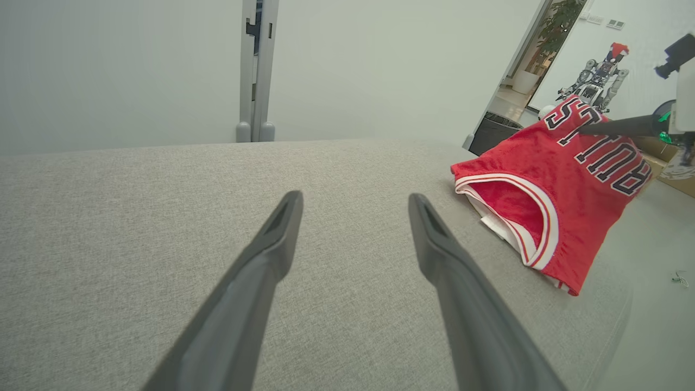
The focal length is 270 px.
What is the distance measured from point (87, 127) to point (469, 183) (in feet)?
2.657

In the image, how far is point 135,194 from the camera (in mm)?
265

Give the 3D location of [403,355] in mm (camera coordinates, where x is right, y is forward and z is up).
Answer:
(44, 207, -134)

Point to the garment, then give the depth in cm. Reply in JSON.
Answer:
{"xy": [548, 201], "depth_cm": 35.1}

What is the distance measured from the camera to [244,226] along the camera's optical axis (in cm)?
26.3

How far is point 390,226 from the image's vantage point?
319 mm

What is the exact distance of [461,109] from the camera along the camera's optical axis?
113.4cm

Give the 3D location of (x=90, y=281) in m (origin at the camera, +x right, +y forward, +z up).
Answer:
(-0.189, 0.185, -0.070)

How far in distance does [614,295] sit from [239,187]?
541mm

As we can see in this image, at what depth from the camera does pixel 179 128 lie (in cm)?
67.4

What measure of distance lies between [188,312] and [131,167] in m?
0.211

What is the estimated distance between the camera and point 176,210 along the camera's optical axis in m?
0.259

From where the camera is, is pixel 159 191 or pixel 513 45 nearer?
pixel 159 191

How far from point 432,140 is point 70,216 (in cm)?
64.5

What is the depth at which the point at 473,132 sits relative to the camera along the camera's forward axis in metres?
1.270

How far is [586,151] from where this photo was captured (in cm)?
33.7

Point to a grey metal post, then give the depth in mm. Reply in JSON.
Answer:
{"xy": [265, 73], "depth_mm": 708}

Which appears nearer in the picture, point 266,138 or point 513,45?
point 266,138

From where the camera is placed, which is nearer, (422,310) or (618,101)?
(422,310)

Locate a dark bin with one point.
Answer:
(491,138)
